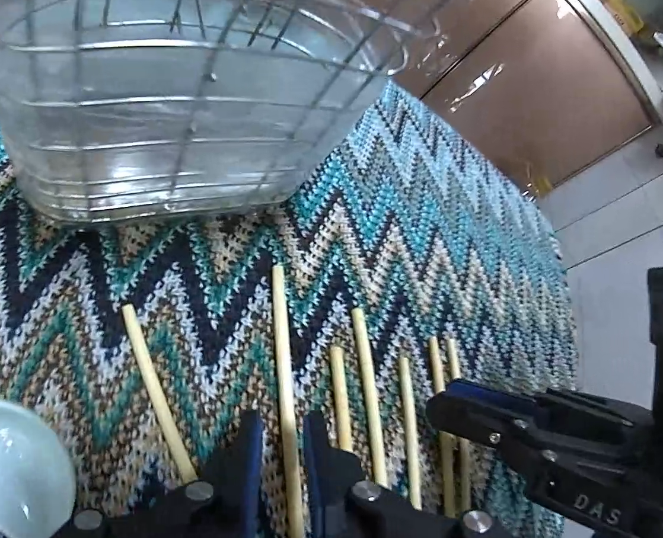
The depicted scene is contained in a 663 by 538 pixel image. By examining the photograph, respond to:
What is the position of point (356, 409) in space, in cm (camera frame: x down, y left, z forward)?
(6.2, -1.2, 15.5)

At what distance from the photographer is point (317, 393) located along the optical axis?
14.8 centimetres

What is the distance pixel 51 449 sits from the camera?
0.242ft

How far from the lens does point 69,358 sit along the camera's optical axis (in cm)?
10.2

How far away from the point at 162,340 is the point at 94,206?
0.057m

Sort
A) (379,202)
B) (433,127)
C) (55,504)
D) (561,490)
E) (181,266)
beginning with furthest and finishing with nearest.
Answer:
1. (433,127)
2. (379,202)
3. (181,266)
4. (561,490)
5. (55,504)

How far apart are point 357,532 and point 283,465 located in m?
0.072

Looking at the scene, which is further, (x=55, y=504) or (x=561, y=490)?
(x=561, y=490)

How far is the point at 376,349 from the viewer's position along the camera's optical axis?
0.570 ft

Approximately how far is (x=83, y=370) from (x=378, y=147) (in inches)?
8.67

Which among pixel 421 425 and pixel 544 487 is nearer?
pixel 544 487

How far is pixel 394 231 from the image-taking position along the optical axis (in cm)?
21.4

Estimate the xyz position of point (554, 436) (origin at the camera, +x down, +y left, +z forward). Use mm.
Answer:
(66, -99, 123)

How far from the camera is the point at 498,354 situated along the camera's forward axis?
0.741ft

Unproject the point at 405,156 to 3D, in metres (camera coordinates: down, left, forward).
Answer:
(-0.084, -0.055, 0.257)

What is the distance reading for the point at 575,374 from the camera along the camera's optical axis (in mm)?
280

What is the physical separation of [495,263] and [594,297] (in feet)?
2.483

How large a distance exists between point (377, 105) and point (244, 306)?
20.6cm

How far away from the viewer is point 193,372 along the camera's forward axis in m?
0.125

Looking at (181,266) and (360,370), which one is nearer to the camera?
(181,266)

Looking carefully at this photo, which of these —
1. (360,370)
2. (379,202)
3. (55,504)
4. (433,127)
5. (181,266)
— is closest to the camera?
(55,504)

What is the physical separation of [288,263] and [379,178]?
0.098 meters

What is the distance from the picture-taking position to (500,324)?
0.782 feet
